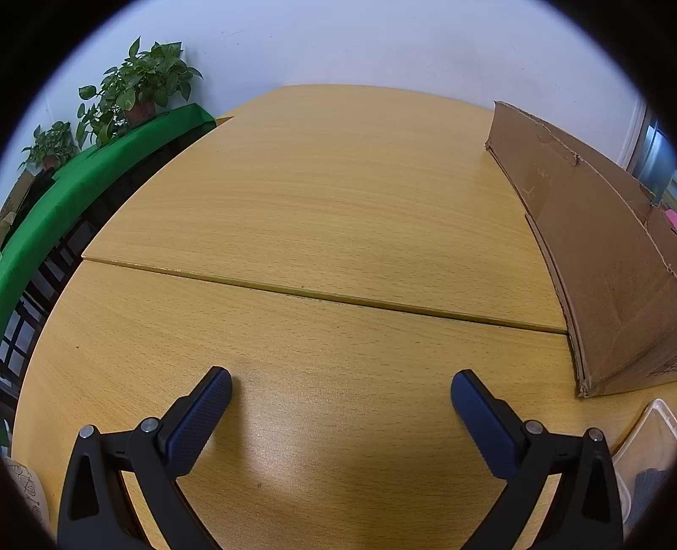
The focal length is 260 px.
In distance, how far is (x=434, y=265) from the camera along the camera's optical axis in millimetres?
158

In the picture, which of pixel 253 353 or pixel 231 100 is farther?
pixel 231 100

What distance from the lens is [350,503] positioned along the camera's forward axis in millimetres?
76

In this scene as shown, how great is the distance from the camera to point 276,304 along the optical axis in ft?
0.461

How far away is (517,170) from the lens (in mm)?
227

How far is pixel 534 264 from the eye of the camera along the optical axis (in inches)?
6.38

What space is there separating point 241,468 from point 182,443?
0.130ft

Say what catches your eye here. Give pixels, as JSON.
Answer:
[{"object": "clear plastic container", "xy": [648, 457]}, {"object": "green-covered shelf", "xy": [84, 181]}, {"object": "brown cardboard box", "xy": [593, 254]}]

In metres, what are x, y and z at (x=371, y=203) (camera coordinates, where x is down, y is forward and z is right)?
(-0.056, 0.200, 0.026)

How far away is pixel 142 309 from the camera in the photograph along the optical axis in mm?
138

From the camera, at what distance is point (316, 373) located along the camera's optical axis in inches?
4.55

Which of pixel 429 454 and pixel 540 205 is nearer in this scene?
pixel 429 454

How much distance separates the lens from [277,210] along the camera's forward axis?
0.640ft

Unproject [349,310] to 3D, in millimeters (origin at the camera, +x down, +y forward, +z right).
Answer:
(19, 138, 6)

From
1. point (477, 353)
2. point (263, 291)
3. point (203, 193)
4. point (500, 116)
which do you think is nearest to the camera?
point (477, 353)

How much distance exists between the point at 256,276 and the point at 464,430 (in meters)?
0.141

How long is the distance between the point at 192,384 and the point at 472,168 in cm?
32.6

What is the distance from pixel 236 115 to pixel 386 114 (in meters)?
0.289
